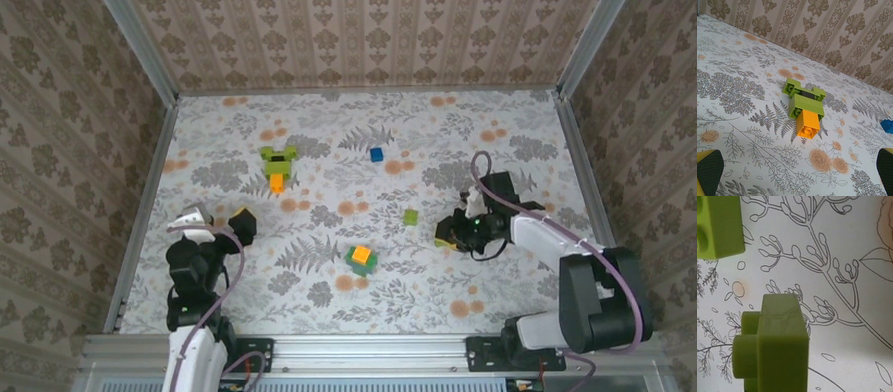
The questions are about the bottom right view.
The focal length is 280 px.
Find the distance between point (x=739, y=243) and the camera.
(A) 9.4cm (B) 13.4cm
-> (B)
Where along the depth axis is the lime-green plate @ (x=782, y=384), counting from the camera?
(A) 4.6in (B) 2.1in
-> (B)
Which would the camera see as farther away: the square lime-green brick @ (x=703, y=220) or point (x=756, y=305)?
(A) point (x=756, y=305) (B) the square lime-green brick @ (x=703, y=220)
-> (A)
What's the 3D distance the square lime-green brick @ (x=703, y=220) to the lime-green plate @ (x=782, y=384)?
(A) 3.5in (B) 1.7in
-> (A)
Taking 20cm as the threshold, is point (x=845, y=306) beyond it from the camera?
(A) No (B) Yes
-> (A)
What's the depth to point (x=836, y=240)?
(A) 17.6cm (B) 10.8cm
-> (B)
